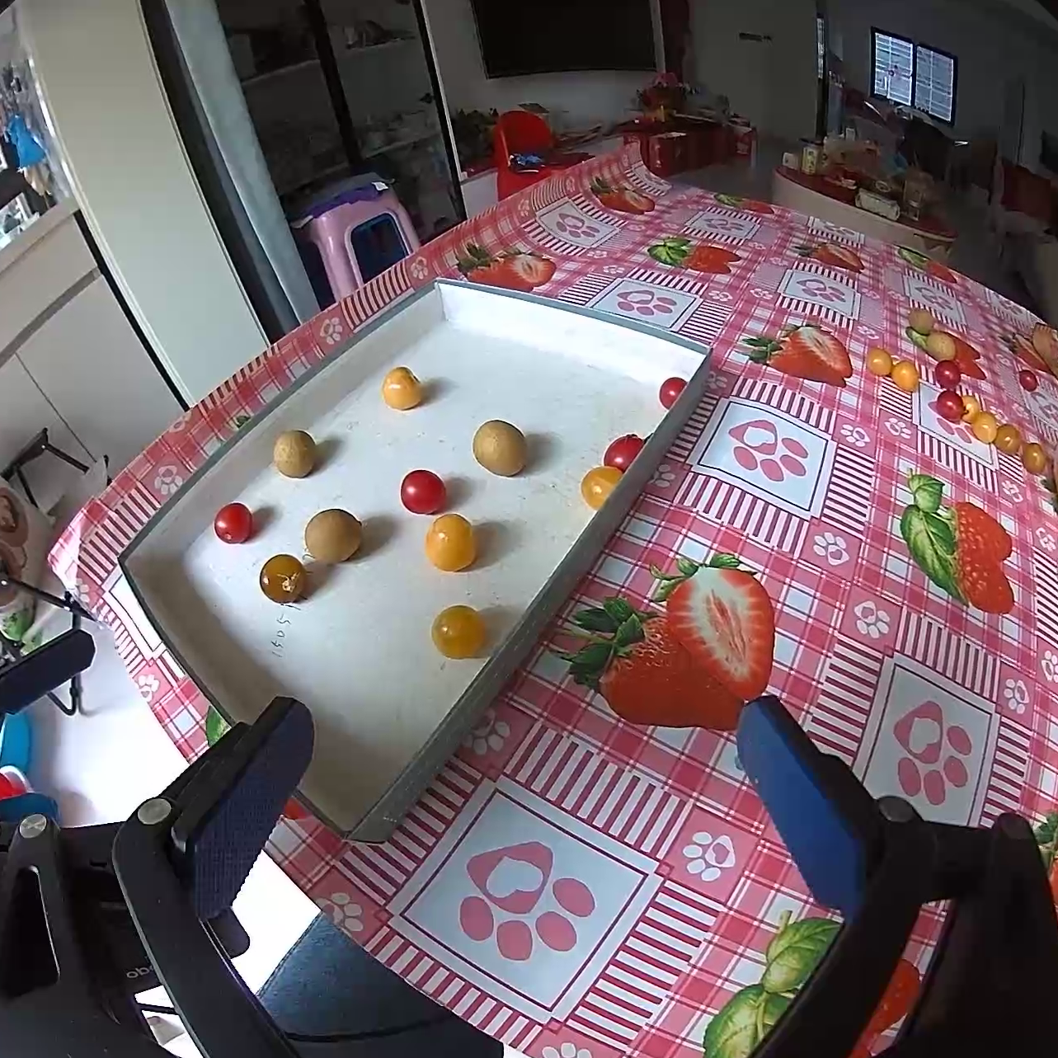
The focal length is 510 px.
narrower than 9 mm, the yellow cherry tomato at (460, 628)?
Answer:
No
